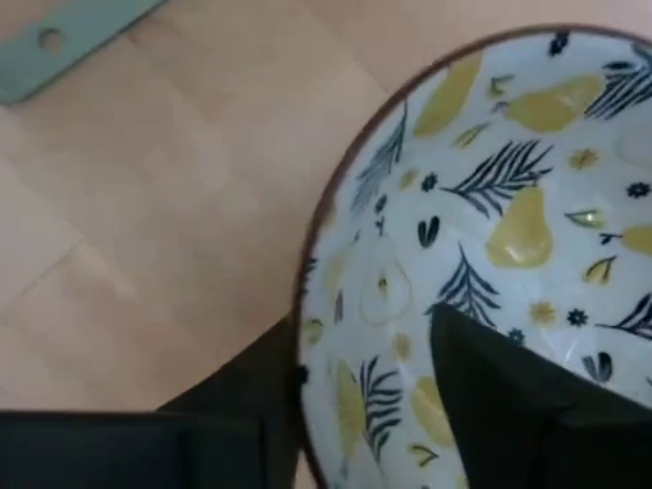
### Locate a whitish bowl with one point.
[541, 204]

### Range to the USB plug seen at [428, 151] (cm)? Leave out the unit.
No USB plug in view.

